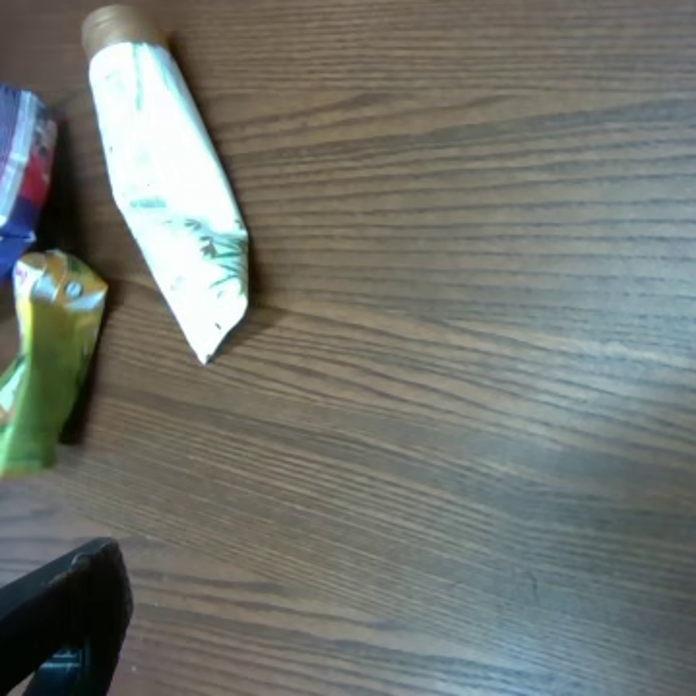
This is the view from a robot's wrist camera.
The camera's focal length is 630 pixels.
Q: how far are the fingertips from the yellow green tea packet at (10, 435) (millimeters)? A rough figure will do. 386mm
